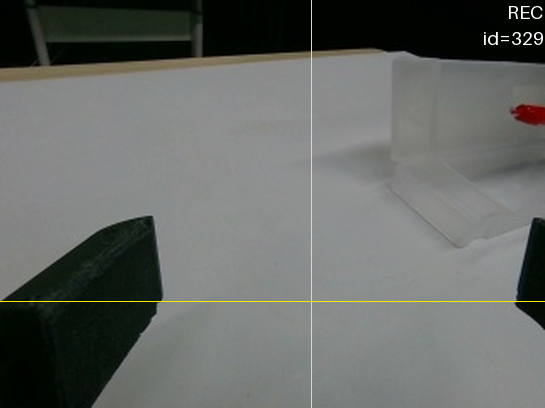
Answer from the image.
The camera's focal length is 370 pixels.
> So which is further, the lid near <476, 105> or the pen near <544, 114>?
lid
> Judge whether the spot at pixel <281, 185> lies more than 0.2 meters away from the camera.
Yes.
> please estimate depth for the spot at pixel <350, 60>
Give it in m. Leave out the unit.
0.603
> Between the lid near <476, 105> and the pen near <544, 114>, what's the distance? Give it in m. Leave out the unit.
0.057
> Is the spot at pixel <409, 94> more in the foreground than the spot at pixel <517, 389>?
No.
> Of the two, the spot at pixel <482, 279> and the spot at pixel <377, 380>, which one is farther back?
spot at pixel <482, 279>
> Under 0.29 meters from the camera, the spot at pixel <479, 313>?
Yes.
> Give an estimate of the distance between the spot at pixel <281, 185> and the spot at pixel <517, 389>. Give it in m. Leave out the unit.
0.177
